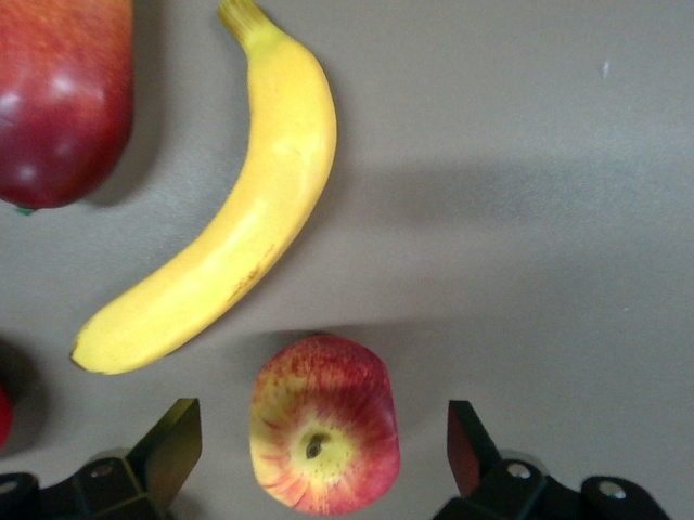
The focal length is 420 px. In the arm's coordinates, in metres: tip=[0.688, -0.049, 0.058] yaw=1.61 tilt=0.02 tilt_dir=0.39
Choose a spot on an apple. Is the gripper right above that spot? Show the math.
Apple: at (325, 425)
Spot straight below the gripper: (324, 422)
Gap right in the image: about 0.001 m
Gap up in the image: about -0.001 m
Image right, in the arm's axes = (cos(yaw), sin(yaw)) = (cos(1.61), sin(1.61)) = (-0.039, 0.999)
Image up, in the arm's axes = (-sin(yaw), cos(yaw)) = (-0.999, -0.039)
Move = gap right * image right + gap up * image up = 0.001 * (-0.039, 0.999) + (-0.001) * (-0.999, -0.039) = (0.001, 0.001) m
Target = tip + move = (0.688, -0.049) + (0.001, 0.001) = (0.689, -0.048) m
Length of the move = sqrt(0.001^2 + 0.001^2) = 0.001 m
Lined up (within 0.02 m)? 0.001 < 0.02, so yes
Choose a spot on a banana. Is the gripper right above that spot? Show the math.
Banana: at (233, 228)
Spot straight below the gripper: (324, 422)
Gap right in the image: about -0.037 m
Gap up in the image: about 0.077 m
Image right, in the arm's axes = (cos(yaw), sin(yaw)) = (cos(1.61), sin(1.61)) = (-0.039, 0.999)
Image up, in the arm's axes = (-sin(yaw), cos(yaw)) = (-0.999, -0.039)
Move = gap right * image right + gap up * image up = -0.037 * (-0.039, 0.999) + 0.077 * (-0.999, -0.039) = (-0.075, -0.040) m
Target = tip + move = (0.688, -0.049) + (-0.075, -0.040) = (0.613, -0.089) m
Length of the move = sqrt((-0.075)^2 + (-0.040)^2) = 0.085 m
Lined up (within 0.02 m)? 0.085 >= 0.02, so no
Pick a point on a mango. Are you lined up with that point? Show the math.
Mango: at (61, 98)
Spot straight below the gripper: (324, 422)
Gap right in the image: about -0.097 m
Gap up in the image: about 0.128 m
Image right, in the arm's axes = (cos(yaw), sin(yaw)) = (cos(1.61), sin(1.61)) = (-0.039, 0.999)
Image up, in the arm's axes = (-sin(yaw), cos(yaw)) = (-0.999, -0.039)
Move = gap right * image right + gap up * image up = -0.097 * (-0.039, 0.999) + 0.128 * (-0.999, -0.039) = (-0.124, -0.102) m
Target = tip + move = (0.688, -0.049) + (-0.124, -0.102) = (0.564, -0.151) m
Length of the move = sqrt((-0.124)^2 + (-0.102)^2) = 0.161 m
Lined up (within 0.02 m)? 0.161 >= 0.02, so no
